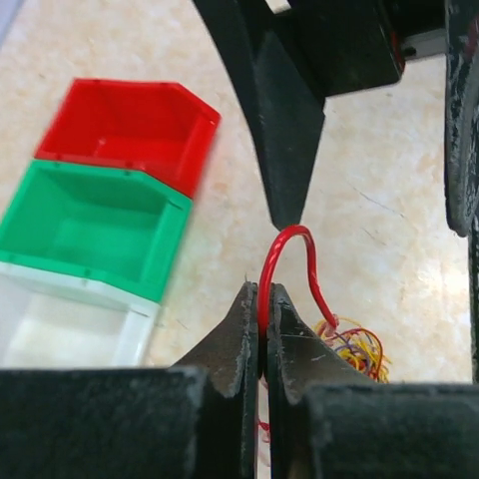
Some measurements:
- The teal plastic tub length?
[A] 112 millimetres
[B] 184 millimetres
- [B]
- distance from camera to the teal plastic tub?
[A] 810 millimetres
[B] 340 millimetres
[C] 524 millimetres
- [C]
